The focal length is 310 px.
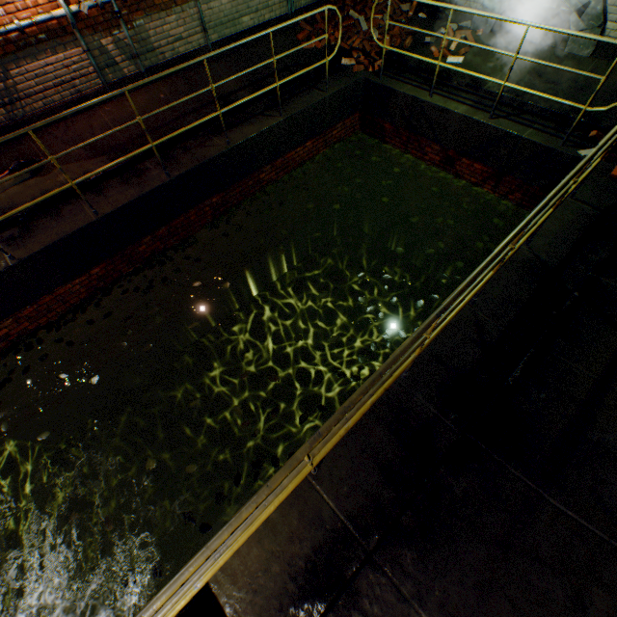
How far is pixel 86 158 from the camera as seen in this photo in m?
5.36

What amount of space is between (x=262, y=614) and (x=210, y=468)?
18.8 ft

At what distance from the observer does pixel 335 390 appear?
8.05 metres

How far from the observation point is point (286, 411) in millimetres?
7980

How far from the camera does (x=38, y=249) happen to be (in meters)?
4.46

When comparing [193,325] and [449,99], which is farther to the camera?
[449,99]

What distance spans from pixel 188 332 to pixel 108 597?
5.56m

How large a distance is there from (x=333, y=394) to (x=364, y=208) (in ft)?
18.2

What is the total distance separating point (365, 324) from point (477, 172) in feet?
15.5

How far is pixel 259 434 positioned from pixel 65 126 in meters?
7.41

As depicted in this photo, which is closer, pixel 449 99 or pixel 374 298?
pixel 449 99

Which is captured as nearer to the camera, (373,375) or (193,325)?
(373,375)

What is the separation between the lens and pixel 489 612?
207 centimetres

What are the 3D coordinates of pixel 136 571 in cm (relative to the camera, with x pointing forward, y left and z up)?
(640, 357, -545)

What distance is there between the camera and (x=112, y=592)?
20.5 ft

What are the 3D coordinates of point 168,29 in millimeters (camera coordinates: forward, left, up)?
(5773, 2625, 5223)

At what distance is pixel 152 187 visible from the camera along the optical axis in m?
5.07

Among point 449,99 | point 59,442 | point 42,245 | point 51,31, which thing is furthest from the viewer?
point 59,442

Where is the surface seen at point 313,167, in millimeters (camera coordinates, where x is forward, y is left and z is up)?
(7457, -128, 3414)

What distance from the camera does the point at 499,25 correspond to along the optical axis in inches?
244

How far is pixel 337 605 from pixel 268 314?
23.9 ft

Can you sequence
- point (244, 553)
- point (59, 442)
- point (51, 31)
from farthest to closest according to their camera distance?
1. point (59, 442)
2. point (51, 31)
3. point (244, 553)

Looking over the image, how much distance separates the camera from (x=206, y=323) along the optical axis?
8.24 meters
